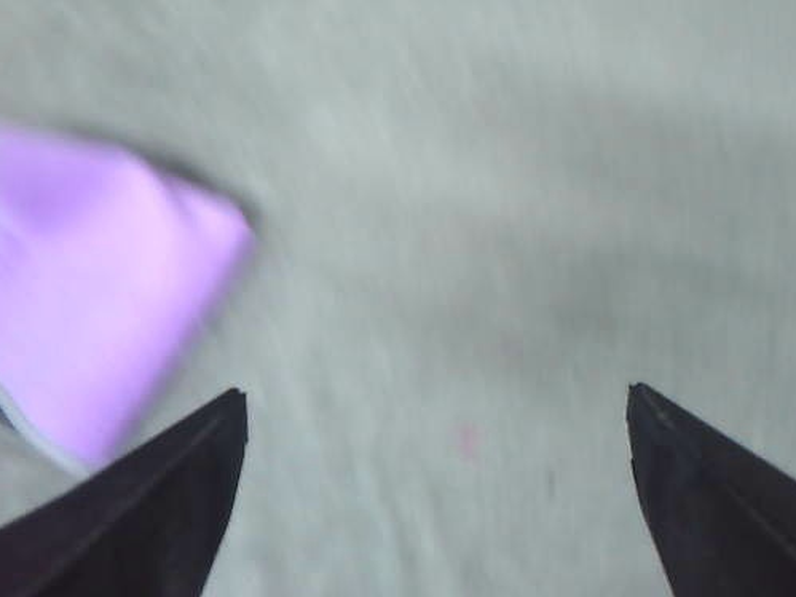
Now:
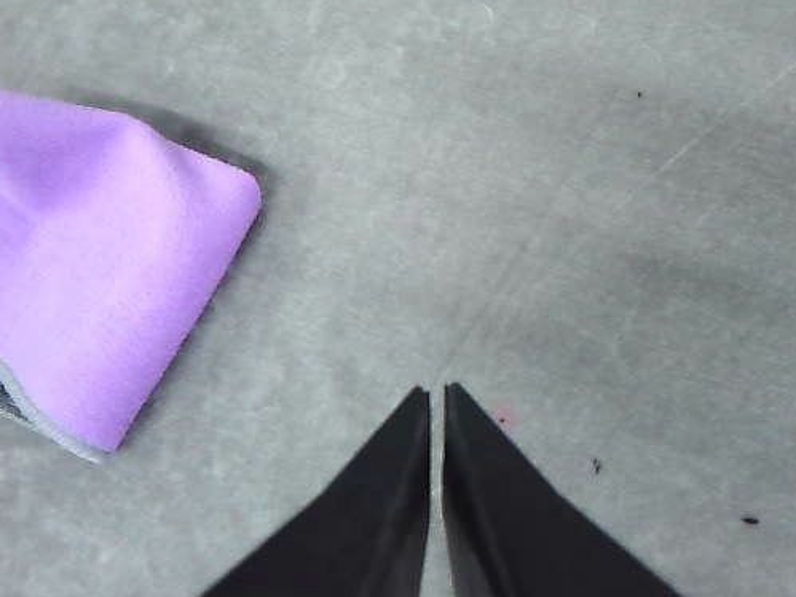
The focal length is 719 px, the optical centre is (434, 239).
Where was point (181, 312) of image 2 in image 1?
[170, 335]
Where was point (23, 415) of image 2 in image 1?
[14, 428]
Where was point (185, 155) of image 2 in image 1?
[177, 191]
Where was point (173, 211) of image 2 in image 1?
[164, 242]
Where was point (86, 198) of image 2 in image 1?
[82, 227]
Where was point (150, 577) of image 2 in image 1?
hidden
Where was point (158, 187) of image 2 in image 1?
[151, 219]
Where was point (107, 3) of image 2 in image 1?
[101, 39]
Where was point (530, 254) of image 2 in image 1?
[494, 286]
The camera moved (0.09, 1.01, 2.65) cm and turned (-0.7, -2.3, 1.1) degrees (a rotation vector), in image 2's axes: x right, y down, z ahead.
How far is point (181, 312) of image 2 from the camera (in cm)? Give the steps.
Same point in image 1: (170, 335)
Lens distortion: small
Corrected for the turn = (170, 335) rotated by (0.7, 2.3, -1.1) degrees = (204, 330)
Shift in x = 204 - 181 = 23 px
Pixels from centre = 204 - 434 = -230 px
Depth = (focal length × move right - pixels from centre × move ahead) / shift = (719 × 0.09 - (-230) × 2.65) / 23 = (64.71 - (-609.5)) / 23 = 674.21 / 23 = 29.3 cm
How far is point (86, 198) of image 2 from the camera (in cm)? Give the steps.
Same point in image 1: (82, 227)
Lens distortion: small
Corrected for the turn = (82, 227) rotated by (0.7, 2.3, -1.1) degrees = (117, 225)
Shift in x = 117 - 86 = 31 px
Pixels from centre = 117 - 434 = -317 px
Depth = (focal length × move right - pixels from centre × move ahead) / shift = (719 × 0.09 - (-317) × 2.65) / 31 = (64.71 - (-840.05)) / 31 = 904.76 / 31 = 29.2 cm
